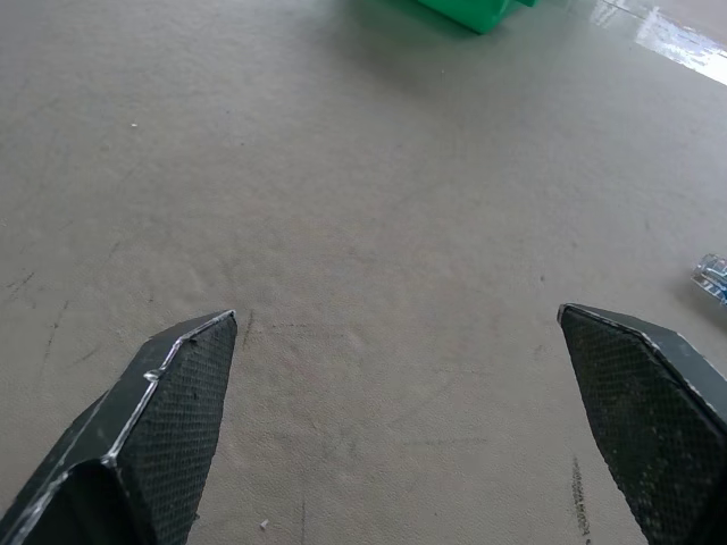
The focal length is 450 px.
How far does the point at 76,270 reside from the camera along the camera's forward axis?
0.448 feet

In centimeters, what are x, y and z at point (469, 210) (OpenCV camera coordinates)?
(4.3, -2.5, 17.3)

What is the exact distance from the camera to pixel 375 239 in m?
0.16

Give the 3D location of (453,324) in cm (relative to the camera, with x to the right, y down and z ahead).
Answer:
(3.1, 1.6, 14.5)

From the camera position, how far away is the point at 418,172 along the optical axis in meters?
0.18

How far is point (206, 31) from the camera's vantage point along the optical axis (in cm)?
21.1

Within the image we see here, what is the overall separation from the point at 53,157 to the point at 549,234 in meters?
0.18

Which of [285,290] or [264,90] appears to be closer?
[285,290]

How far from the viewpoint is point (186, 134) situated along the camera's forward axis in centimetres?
17.4

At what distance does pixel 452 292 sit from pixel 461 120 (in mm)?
92

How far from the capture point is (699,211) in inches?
7.44

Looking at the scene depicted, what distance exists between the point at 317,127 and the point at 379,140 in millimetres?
27

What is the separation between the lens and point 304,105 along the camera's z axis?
0.19 metres

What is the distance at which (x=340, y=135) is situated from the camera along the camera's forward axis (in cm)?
18.6

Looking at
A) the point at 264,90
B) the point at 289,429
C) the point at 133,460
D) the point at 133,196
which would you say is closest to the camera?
the point at 133,460

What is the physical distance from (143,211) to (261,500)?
0.330 feet

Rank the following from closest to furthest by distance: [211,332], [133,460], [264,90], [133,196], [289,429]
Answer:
[133,460] → [211,332] → [289,429] → [133,196] → [264,90]

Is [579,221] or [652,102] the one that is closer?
[579,221]

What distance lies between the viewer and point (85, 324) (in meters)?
0.13

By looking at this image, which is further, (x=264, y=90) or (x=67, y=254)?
(x=264, y=90)

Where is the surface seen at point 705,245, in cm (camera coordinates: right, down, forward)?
(14.0, -1.1, 17.7)

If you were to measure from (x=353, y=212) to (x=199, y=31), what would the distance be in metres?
0.13
